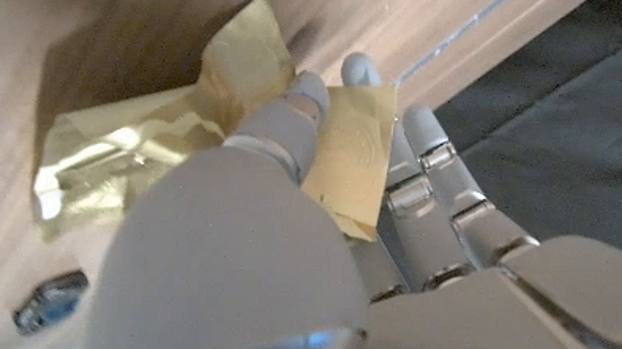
Q: What distance separates point (325, 32) from the camera in inches? A rough figure will do.
A: 6
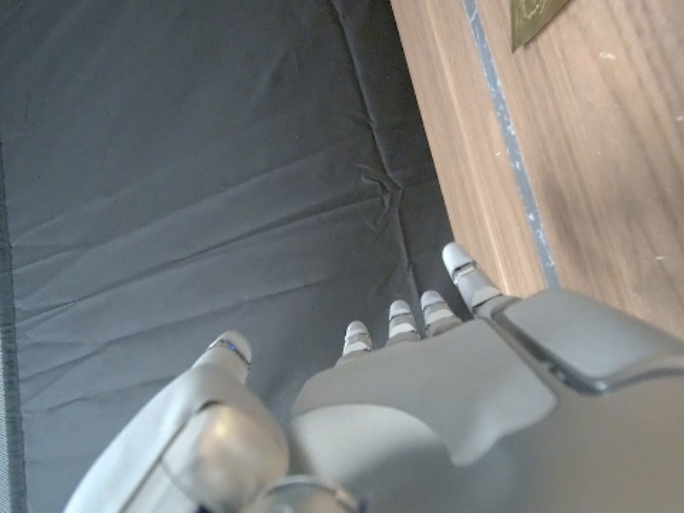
Q: What distance separates point (250, 109) from the camera in inches? A rough figure will do.
A: 23
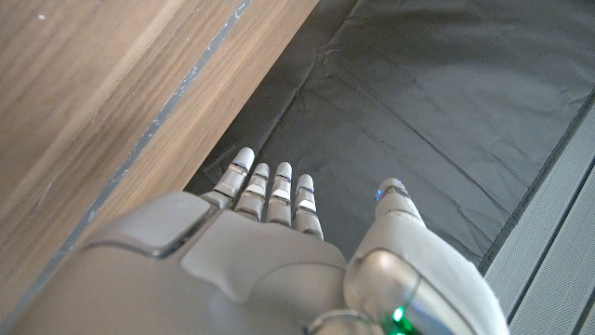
Q: What distance separates point (360, 224) from the camera in inches? A rough figure will do.
A: 22
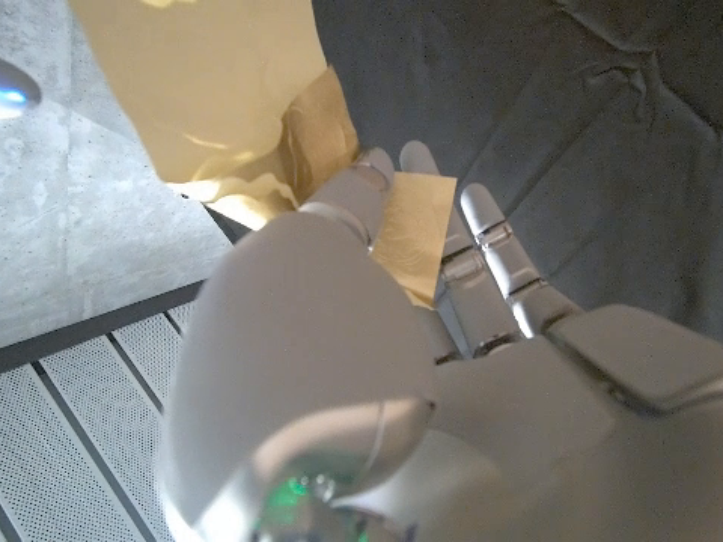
Q: What distance separates point (193, 91) from the camera in inches? A rough figure will do.
A: 3
